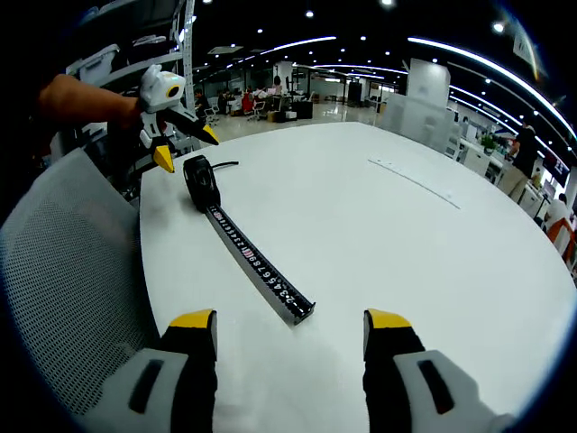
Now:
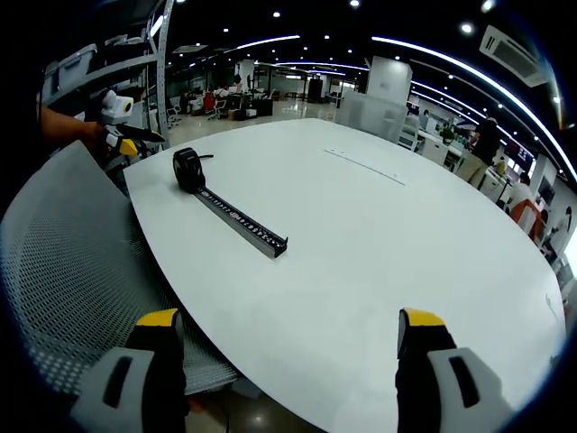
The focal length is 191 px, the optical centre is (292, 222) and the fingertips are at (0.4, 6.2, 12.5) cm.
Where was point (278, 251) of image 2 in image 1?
[301, 316]
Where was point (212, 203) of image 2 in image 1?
[223, 230]
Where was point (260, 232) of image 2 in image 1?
[278, 285]
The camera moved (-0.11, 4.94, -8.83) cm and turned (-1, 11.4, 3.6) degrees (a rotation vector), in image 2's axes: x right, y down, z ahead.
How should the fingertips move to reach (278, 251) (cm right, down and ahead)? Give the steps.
Match in image 1: (301, 316)
Lens distortion: too large to triangulate
Depth by eye ≈ 25.5 cm
Right of the camera = (x - centre x) · depth / focal length = (278 - 292) · 25.5 / 191 = -1.9 cm
Down from the camera = (y - centre y) · depth / focal length = (251 - 222) · 25.5 / 191 = 3.9 cm
Offset = (right, down, depth) - fingertips = (-1.9, 3.9, 25.5) - (0.4, 6.2, 12.5) = (-2.3, -2.3, 13.0) cm
Between the fingers? no
